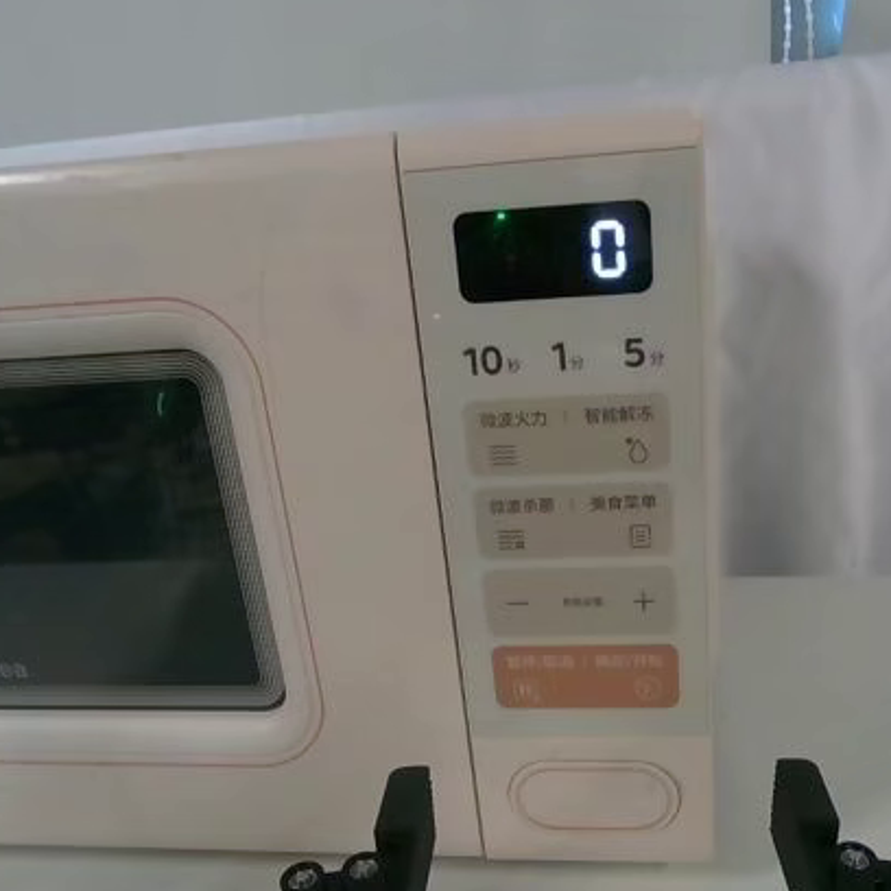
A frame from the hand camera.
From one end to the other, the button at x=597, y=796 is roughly 57mm.
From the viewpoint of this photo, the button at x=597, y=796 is 288mm away.
